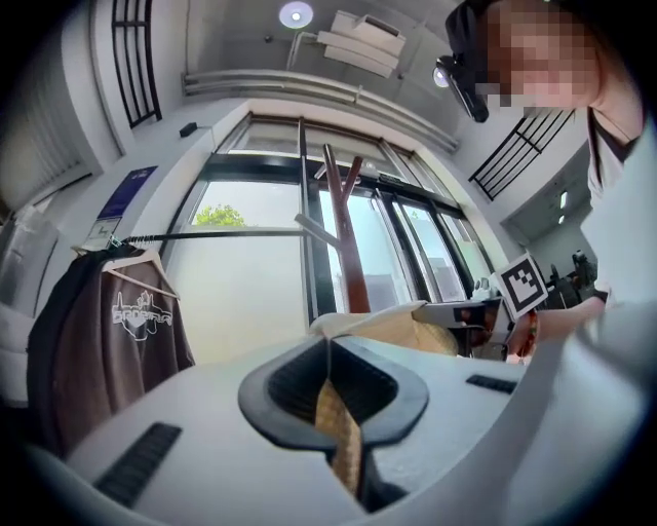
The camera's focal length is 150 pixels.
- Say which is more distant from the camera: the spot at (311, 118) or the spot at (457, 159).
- the spot at (457, 159)
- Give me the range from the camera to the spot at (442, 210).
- 1.97 m
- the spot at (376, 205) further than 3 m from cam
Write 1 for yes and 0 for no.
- 0
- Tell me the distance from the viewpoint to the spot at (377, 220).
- 1.39 m
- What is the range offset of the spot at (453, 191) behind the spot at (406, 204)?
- 0.58 m
